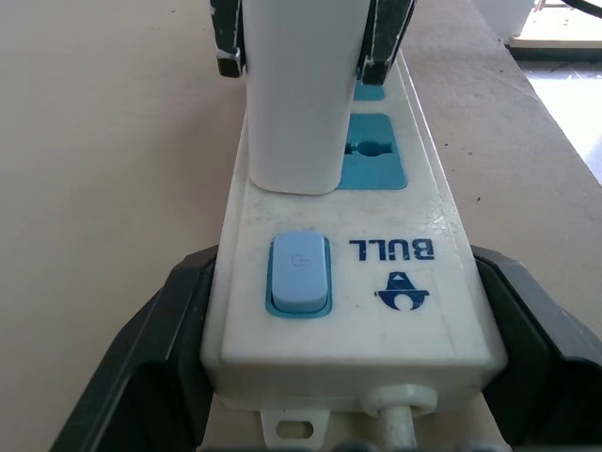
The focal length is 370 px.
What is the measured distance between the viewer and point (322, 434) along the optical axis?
0.277 feet

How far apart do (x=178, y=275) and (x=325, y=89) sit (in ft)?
0.167

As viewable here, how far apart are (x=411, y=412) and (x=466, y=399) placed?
0.013 m

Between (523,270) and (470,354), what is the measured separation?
23 millimetres

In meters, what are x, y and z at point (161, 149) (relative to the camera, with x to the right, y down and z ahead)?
(-0.058, -0.033, 0.155)

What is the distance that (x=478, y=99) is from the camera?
180mm

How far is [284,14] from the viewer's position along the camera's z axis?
0.068 m

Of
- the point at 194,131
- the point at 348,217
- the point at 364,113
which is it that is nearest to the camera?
the point at 348,217

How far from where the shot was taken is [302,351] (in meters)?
0.068

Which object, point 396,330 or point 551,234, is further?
point 551,234

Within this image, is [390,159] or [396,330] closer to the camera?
[396,330]

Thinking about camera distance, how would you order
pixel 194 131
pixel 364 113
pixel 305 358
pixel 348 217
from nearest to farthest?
1. pixel 305 358
2. pixel 348 217
3. pixel 364 113
4. pixel 194 131

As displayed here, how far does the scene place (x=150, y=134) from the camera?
0.162 metres

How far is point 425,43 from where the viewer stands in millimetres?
215

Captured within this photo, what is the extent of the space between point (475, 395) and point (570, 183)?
106 millimetres

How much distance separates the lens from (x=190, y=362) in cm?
6.5

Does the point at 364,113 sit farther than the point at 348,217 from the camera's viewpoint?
Yes

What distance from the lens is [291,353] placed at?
68 mm

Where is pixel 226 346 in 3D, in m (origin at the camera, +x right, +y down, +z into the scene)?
(-0.014, 0.022, 0.068)

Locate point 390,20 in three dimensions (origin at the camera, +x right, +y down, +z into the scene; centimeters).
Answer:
(1.7, -3.9, 7.0)

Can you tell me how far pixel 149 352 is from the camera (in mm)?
60

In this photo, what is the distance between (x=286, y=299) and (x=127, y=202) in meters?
0.091

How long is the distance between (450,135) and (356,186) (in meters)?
0.088
